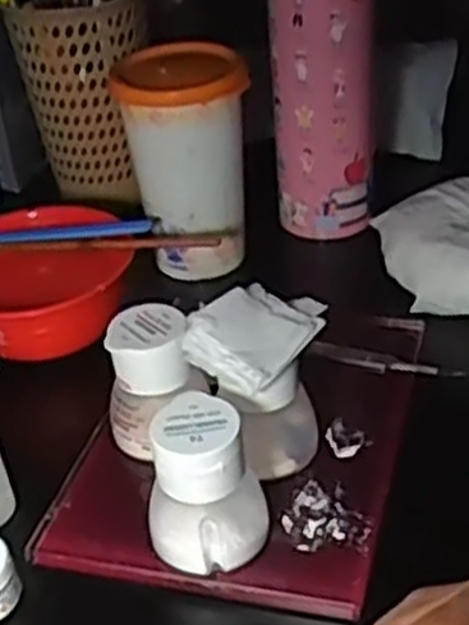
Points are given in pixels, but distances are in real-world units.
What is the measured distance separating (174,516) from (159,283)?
0.786ft

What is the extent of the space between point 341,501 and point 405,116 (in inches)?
14.50

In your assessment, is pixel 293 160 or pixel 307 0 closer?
pixel 307 0

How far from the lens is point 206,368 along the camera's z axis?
1.351 feet

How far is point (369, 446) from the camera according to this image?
44.8 cm

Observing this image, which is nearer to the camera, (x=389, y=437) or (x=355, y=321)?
(x=389, y=437)

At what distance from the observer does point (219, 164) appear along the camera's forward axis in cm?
55.5

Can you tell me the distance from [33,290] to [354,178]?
20.8 cm

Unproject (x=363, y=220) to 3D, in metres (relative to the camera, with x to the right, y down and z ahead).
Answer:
(0.083, -0.059, 0.621)

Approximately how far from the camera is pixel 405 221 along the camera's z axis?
566mm

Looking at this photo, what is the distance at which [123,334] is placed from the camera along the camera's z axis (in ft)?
1.429

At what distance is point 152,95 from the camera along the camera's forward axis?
530mm

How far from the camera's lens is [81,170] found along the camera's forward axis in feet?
2.163

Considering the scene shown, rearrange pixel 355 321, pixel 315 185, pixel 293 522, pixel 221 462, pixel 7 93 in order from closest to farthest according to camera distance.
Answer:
pixel 221 462, pixel 293 522, pixel 355 321, pixel 315 185, pixel 7 93

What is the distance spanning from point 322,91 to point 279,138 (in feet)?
0.176

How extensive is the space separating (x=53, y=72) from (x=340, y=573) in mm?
375

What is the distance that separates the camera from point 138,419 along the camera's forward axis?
446mm

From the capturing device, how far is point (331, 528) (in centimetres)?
41.0

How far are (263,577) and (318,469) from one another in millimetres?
65

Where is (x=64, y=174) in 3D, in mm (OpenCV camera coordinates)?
(-116, -94, 667)

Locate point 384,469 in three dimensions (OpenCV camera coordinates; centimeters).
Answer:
(6.9, 7.3, 43.9)

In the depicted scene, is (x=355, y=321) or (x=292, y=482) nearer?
(x=292, y=482)

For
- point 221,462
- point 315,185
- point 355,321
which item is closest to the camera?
point 221,462
